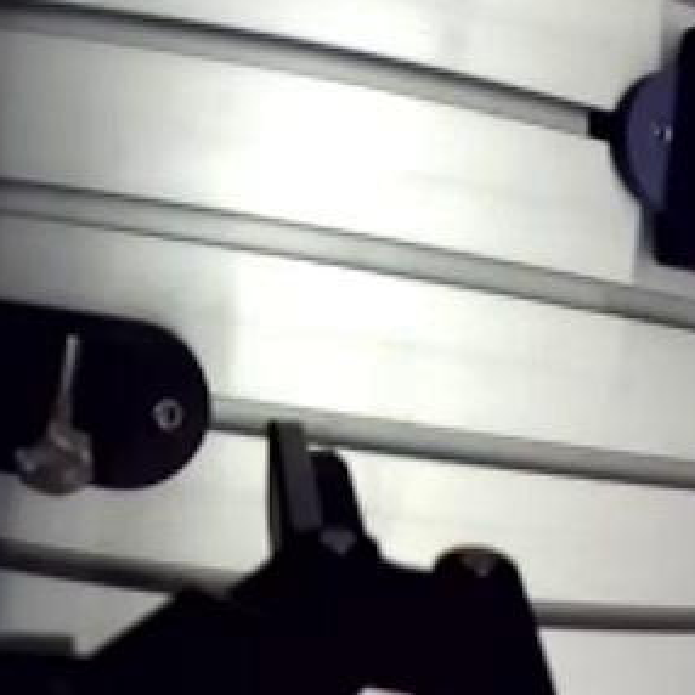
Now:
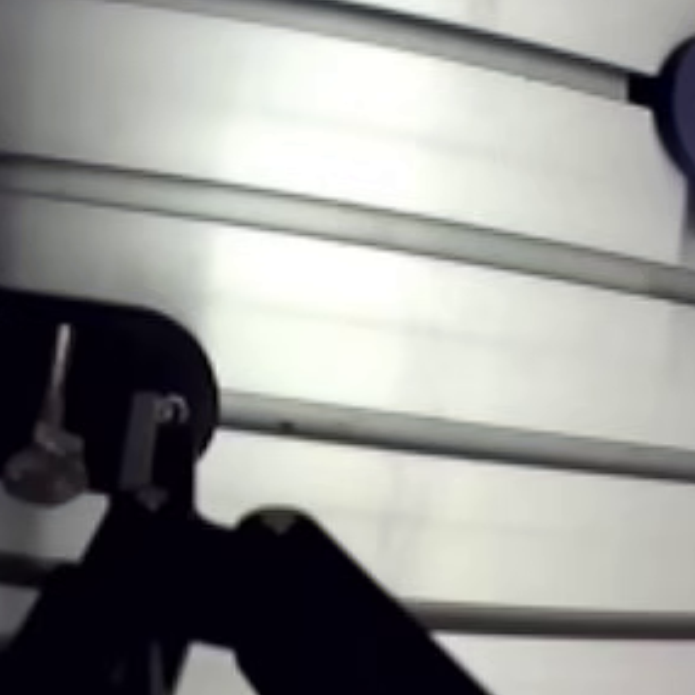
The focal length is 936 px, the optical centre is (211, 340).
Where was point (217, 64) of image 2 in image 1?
[209, 101]
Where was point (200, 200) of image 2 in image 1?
[194, 224]
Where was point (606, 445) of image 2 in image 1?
[565, 449]
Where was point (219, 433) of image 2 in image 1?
[209, 434]
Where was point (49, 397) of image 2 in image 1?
[59, 400]
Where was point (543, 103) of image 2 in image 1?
[506, 137]
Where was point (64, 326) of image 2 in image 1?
[72, 338]
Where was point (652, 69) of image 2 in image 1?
[610, 105]
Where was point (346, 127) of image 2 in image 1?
[326, 159]
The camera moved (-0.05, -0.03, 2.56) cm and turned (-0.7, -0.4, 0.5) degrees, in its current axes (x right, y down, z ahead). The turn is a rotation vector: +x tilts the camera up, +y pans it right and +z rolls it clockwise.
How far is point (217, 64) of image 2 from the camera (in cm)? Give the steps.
Match in image 1: (209, 101)
Lens distortion: too large to triangulate
Depth ≈ 21.7 cm
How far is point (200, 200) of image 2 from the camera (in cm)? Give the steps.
Match in image 1: (194, 224)
Lens distortion: small
With the camera's turn undone = (194, 224) rotated by (0.7, 0.4, -0.5) degrees = (199, 213)
Parallax in y = 213 - 200 = 13 px
Pixels from centre = 213 - 340 = -127 px
Depth = (focal length * move down - pixels from centre * move ahead) / parallax = (936 * (-0.03) - (-127) * 2.56) / 13 = (-28.08 - (-325.12)) / 13 = 297.04 / 13 = 22.8 cm
